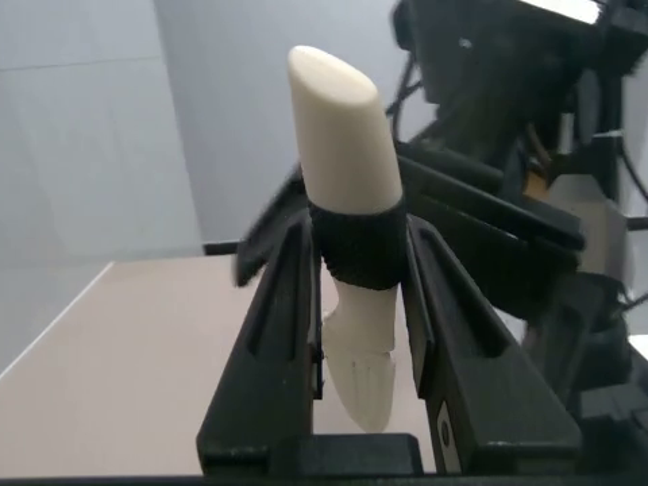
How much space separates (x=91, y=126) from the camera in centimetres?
91.2

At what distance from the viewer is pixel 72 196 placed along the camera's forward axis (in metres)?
0.842

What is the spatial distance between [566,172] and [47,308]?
80.6cm

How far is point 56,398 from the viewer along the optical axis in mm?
559

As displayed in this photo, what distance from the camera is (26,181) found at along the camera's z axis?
2.361 feet

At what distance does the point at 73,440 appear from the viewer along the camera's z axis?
1.621 ft

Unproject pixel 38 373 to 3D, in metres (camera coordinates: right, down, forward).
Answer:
(-0.401, 0.183, 0.609)

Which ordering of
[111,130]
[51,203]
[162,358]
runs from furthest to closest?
[111,130], [51,203], [162,358]

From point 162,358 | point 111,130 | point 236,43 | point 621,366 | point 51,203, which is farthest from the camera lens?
point 236,43

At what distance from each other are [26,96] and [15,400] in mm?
482

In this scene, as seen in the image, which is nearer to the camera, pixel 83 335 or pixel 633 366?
pixel 633 366

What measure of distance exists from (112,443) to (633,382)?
0.573 m

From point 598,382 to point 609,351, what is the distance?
38 mm

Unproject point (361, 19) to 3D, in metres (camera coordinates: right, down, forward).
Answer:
(0.145, -0.870, 1.707)

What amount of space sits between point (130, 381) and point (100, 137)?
59.1 centimetres

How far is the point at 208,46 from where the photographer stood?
1.720 metres

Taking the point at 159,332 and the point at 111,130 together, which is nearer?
the point at 159,332

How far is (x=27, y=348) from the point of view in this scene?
0.693 meters

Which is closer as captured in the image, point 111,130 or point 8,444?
point 8,444

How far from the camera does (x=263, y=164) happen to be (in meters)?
1.940

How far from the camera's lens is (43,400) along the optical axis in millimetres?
558

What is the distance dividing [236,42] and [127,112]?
84.8 centimetres

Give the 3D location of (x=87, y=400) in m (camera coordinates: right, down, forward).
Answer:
(-0.303, 0.202, 0.556)
